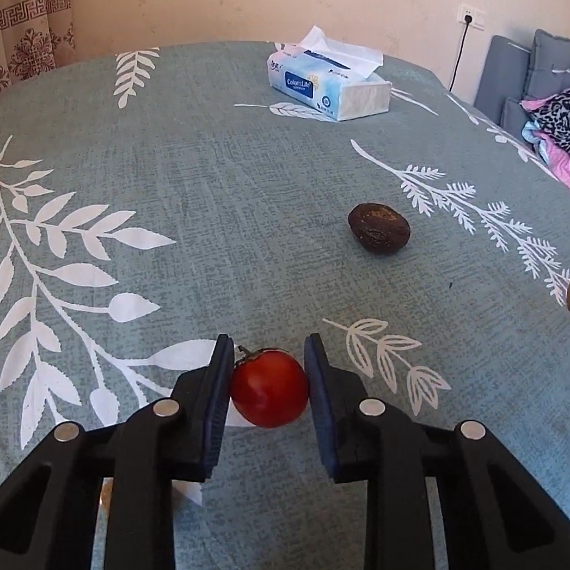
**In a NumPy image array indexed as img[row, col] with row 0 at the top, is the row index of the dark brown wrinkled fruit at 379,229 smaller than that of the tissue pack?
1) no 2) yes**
1

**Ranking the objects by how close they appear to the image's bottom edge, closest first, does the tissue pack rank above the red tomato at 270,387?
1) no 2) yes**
1

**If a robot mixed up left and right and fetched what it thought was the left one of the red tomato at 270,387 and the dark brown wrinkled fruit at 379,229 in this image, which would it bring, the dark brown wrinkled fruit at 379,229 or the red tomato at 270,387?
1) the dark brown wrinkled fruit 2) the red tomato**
1

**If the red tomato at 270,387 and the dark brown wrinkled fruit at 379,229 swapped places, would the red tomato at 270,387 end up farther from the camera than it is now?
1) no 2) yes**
2

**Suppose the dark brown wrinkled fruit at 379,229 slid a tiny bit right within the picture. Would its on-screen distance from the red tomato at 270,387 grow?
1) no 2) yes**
2

